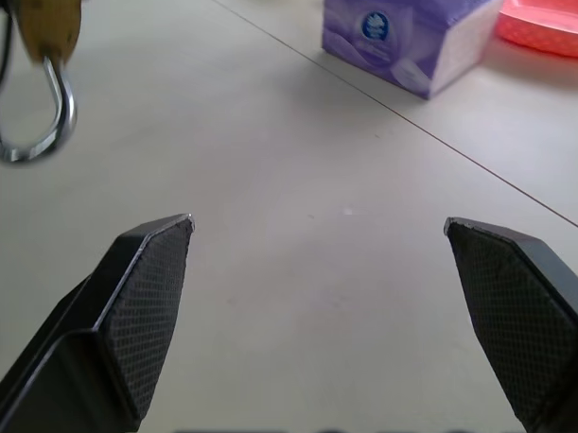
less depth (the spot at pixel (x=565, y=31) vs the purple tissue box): purple tissue box
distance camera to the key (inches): Not visible
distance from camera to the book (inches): Not visible
